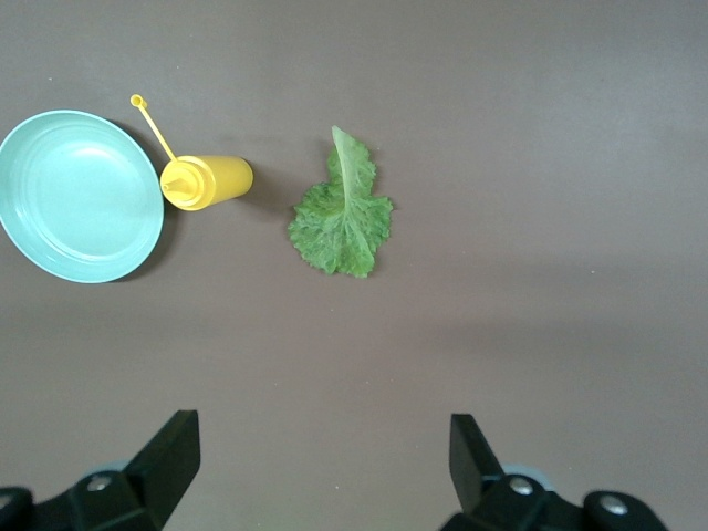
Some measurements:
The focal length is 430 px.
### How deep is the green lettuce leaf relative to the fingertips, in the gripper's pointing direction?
34.6cm.

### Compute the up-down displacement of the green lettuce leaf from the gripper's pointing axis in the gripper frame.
6.8cm up.

